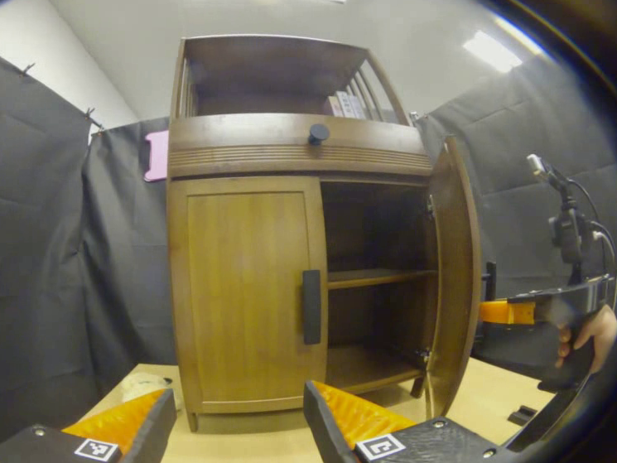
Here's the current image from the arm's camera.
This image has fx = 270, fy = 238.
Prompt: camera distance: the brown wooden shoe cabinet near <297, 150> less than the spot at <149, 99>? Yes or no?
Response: Yes.

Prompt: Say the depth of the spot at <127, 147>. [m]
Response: That's 1.199 m.

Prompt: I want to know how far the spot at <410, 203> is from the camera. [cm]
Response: It's 68.1 cm away.

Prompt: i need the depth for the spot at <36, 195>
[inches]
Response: Estimated at 25.6 in.

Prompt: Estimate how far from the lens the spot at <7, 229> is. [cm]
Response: 47.6 cm or so.

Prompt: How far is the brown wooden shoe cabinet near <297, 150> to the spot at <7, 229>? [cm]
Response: They're about 103.3 cm apart.

